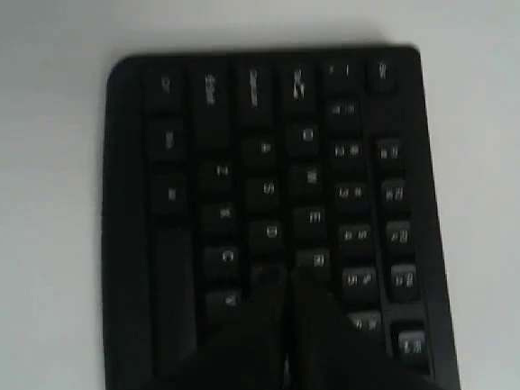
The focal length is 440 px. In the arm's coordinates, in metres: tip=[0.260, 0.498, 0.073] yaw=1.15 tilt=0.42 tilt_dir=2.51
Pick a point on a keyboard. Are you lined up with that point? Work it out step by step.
Keyboard: at (249, 159)
Where the gripper would land: (266, 281)
Gap right in the picture ≈ -0.009 m
Gap up in the picture ≈ 0.053 m
Picture right, in the arm's axes = (cos(yaw), sin(yaw)) = (cos(1.15), sin(1.15)) = (0.408, 0.913)
Picture up, in the arm's axes = (-sin(yaw), cos(yaw)) = (-0.913, 0.408)
Move = gap right · picture right + gap up · picture up = -0.009 · (0.408, 0.913) + 0.053 · (-0.913, 0.408) = (-0.052, 0.013) m
Goal = tip + move = (0.260, 0.498) + (-0.052, 0.013) = (0.208, 0.511) m
Distance to move = √((-0.052)² + 0.013²) = 0.054 m
Lined up (within 0.02 m)? 0.054 ≥ 0.02, so no
